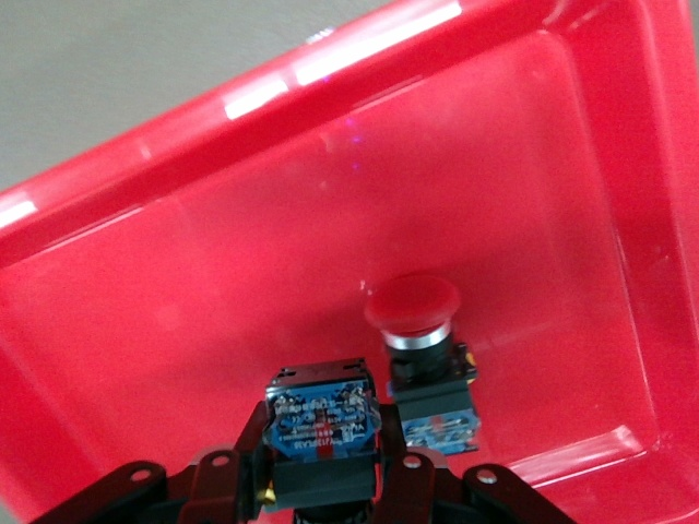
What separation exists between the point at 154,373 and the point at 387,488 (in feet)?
0.51

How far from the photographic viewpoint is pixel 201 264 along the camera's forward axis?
7.59 inches

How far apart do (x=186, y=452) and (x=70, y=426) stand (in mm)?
62

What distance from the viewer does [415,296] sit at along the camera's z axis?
0.607 ft

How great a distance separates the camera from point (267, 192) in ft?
0.59

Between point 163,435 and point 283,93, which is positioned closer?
point 283,93

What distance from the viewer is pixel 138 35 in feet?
0.54

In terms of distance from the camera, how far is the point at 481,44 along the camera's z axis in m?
0.16

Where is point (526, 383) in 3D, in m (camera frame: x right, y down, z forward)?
(0.088, 0.059, 0.212)

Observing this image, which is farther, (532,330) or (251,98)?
(532,330)

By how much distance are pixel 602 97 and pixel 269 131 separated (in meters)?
0.13

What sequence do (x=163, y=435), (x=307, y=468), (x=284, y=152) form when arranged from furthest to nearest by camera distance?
(x=163, y=435) → (x=284, y=152) → (x=307, y=468)

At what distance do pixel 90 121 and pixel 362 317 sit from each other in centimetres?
14.4

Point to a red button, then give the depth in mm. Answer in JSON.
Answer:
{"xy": [321, 432], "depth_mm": 132}

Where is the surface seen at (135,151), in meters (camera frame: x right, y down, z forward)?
(-0.084, -0.045, 0.163)

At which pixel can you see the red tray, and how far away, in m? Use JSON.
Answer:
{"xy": [164, 218], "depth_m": 0.186}

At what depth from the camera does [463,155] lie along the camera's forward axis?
175 mm

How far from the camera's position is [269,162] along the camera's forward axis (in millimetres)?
177

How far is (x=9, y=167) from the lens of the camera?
18.1 centimetres
